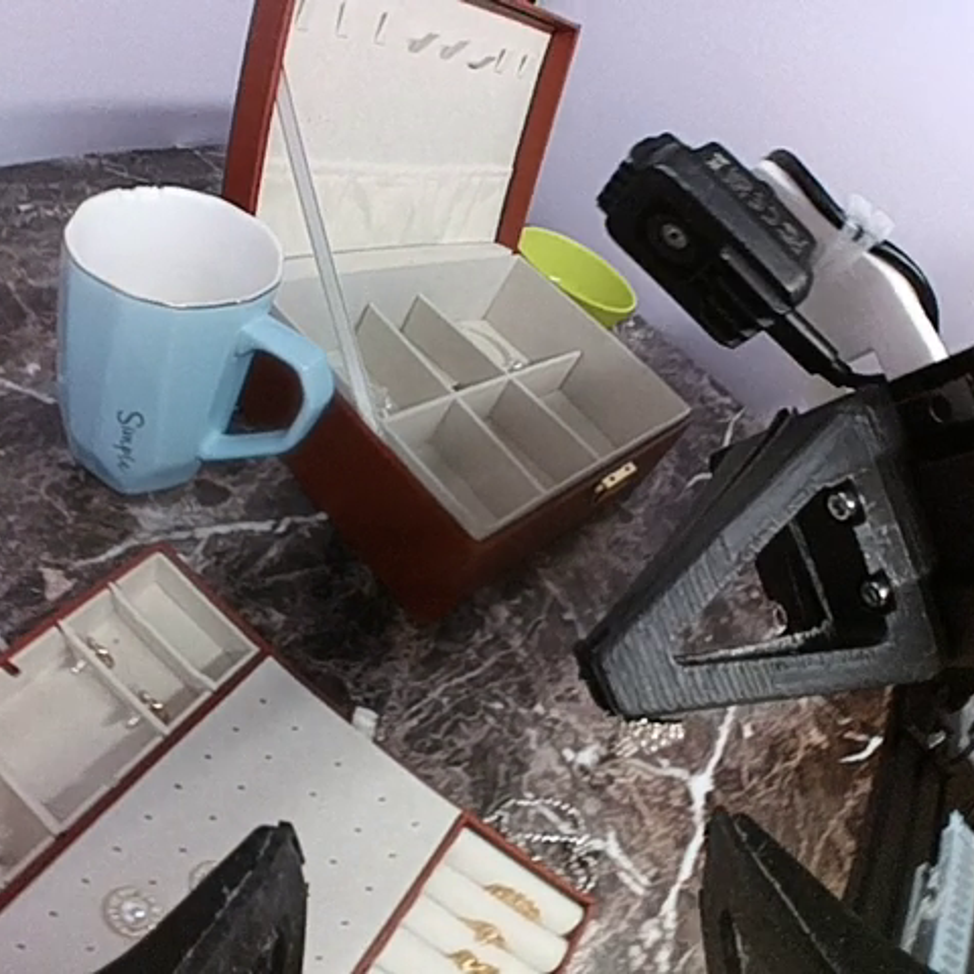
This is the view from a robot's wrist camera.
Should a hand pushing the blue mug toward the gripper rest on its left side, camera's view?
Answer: Yes.
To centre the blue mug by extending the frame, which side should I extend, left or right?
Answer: Left.
